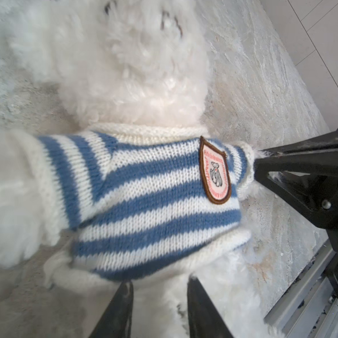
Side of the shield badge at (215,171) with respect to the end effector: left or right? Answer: Right
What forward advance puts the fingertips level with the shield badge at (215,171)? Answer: About 2.1 in
